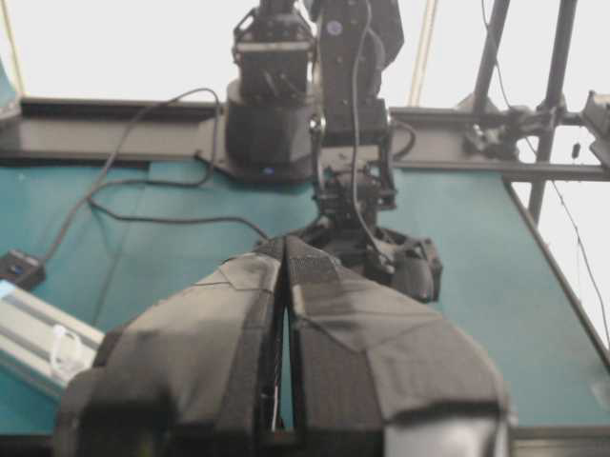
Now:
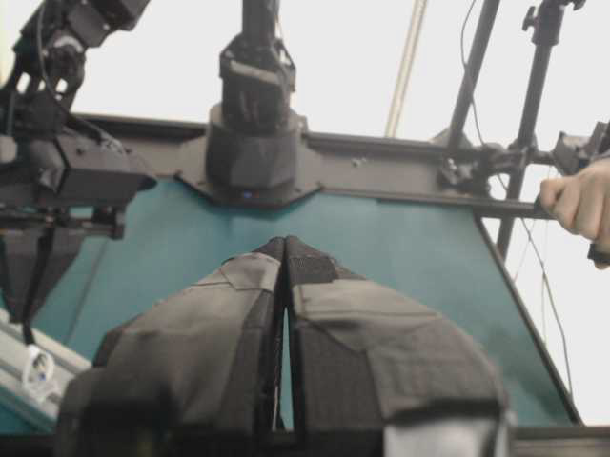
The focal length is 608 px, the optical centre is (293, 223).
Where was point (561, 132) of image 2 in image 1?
[591, 91]
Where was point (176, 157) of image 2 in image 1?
[195, 137]
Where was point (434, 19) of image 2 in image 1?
out of view
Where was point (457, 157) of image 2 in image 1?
[482, 122]
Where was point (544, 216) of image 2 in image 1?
[577, 178]
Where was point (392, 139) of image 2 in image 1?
[415, 108]
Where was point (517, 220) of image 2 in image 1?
[548, 183]
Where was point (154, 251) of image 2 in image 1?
[178, 231]
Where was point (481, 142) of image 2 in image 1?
[508, 105]
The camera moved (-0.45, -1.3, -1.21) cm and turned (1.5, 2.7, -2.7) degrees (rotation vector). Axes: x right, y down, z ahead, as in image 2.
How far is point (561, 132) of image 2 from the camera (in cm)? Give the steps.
In image 1: (591, 91)
Lens distortion: small
With the camera's turn undone = (591, 91) rotated by (-1.5, -2.7, 2.7) degrees = (560, 123)
Shift in y = 123 - 132 = -9 px, too small to triangulate
Depth by eye ≈ 97.3 cm
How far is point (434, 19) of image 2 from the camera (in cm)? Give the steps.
In image 1: out of view, so can't triangulate
Depth by eye ≈ 132.3 cm
